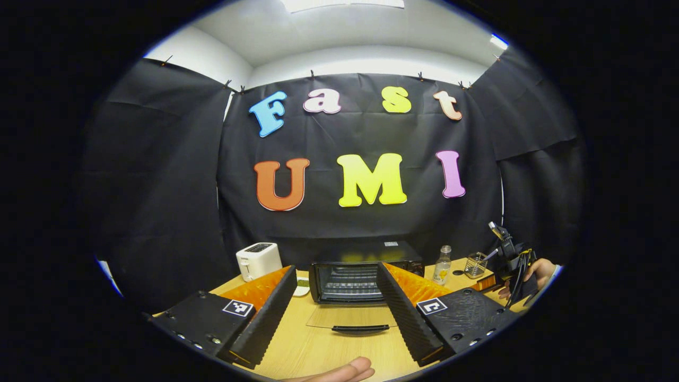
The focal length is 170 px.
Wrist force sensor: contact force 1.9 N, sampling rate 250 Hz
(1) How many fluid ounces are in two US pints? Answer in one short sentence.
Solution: Two US pints equal 32 US fluid ounces.
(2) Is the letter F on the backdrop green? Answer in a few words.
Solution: No, it is blue.
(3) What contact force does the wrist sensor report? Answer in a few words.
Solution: 1.9 N
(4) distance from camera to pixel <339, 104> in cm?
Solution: 88.8 centimeters.
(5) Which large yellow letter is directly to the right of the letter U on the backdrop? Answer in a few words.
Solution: The letter M
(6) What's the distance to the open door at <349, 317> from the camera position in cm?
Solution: 39.0 centimeters.
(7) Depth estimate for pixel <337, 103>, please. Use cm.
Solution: 89.4 centimeters.
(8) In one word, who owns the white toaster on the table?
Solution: Unknown
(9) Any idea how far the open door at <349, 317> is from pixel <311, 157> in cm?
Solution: 83.0 centimeters.
